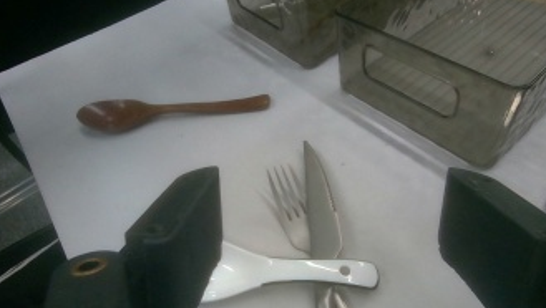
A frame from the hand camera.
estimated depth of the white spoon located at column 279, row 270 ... 21.4 cm
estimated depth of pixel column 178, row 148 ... 32.5 cm
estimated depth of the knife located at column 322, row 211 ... 24.0 cm
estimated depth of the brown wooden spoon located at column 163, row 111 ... 35.2 cm
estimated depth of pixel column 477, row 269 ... 8.0 cm
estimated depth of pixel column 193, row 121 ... 34.4 cm
